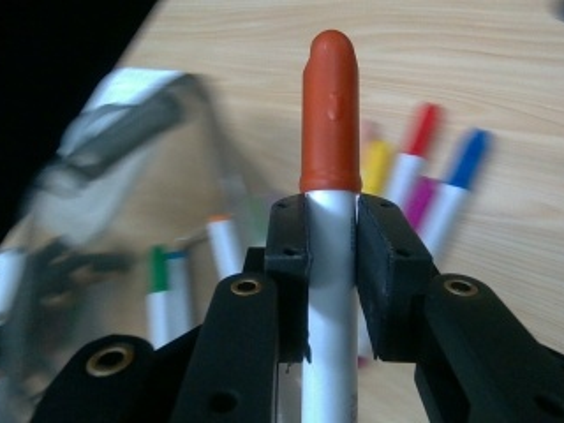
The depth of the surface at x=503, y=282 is 0.225 m.
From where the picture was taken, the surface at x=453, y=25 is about 0.311 m away.
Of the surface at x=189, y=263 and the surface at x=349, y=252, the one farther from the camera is the surface at x=189, y=263.
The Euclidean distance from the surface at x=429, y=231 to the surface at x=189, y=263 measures 0.211 m.
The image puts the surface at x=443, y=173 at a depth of 0.268 m.
